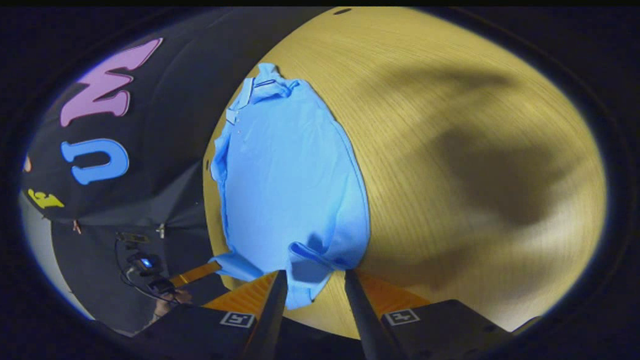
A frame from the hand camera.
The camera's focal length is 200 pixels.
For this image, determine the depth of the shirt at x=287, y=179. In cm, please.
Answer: It's 24.6 centimeters away.
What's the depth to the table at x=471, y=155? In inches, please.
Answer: Close to 3.8 inches.
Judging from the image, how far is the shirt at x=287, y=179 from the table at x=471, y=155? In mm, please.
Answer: Close to 204 millimeters.
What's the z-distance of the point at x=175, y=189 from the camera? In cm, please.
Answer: Roughly 80.7 centimeters from the viewpoint.
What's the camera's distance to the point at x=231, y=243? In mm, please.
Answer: Somewhere near 441 millimeters.
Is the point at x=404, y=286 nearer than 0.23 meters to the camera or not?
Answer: Yep.
